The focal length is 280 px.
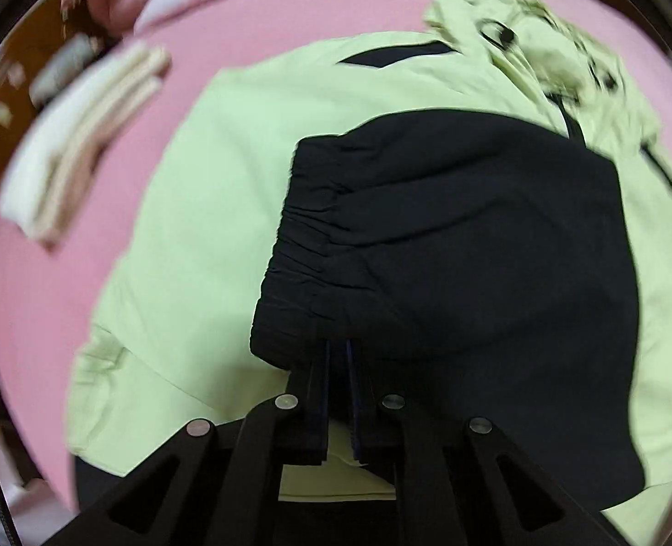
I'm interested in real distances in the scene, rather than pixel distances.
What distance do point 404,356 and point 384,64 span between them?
0.173 meters

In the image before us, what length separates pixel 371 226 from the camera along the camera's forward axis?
115 mm

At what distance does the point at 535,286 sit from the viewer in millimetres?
97

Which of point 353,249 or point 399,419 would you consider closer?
point 399,419

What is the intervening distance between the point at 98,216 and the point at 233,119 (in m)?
0.161

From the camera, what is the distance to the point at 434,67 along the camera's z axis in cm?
13.8

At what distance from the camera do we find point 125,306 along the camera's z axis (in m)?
0.126

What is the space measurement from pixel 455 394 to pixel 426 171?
94 millimetres

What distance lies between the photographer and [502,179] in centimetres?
10.7

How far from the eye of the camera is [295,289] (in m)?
0.111

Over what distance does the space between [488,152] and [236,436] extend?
147 millimetres

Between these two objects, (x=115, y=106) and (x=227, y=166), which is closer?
(x=227, y=166)

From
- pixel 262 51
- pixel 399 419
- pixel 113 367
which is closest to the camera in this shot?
pixel 399 419

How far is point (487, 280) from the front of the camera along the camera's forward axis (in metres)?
0.101

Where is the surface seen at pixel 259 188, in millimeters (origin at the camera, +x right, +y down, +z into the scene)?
(-38, -42, 134)

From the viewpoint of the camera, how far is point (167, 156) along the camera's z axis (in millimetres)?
157

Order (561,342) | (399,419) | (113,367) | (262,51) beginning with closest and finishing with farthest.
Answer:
(399,419), (561,342), (113,367), (262,51)

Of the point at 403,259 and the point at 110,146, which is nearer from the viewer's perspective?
the point at 403,259

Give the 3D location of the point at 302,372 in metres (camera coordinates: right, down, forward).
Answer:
(-0.011, 0.032, 0.087)

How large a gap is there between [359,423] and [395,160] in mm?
106

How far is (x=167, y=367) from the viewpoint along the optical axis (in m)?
0.115

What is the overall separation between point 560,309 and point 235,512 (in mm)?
132

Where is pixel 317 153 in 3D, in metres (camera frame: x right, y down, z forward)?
(-0.009, -0.058, 0.130)
